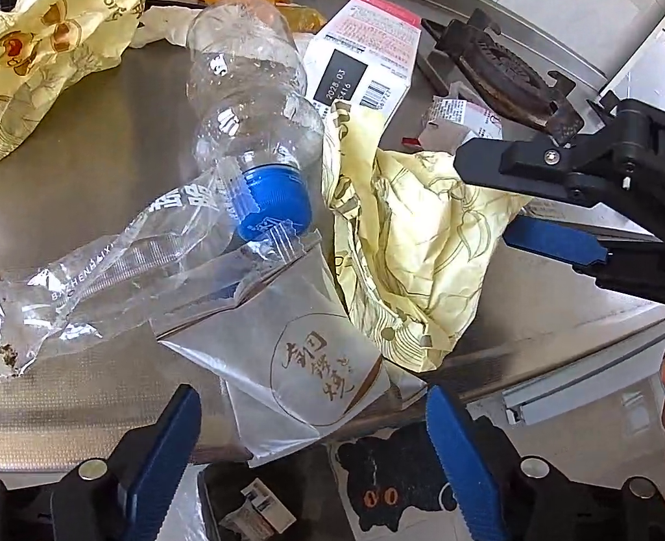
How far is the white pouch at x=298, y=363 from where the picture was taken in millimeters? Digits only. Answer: 121
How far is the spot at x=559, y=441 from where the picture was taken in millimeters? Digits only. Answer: 1259
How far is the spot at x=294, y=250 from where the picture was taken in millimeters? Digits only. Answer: 148
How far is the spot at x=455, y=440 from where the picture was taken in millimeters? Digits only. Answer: 88
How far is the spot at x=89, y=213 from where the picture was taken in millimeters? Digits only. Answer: 153
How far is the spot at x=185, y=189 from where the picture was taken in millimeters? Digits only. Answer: 135
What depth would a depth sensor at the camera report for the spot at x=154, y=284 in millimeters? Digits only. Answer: 127
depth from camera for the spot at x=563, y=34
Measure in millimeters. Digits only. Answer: 667
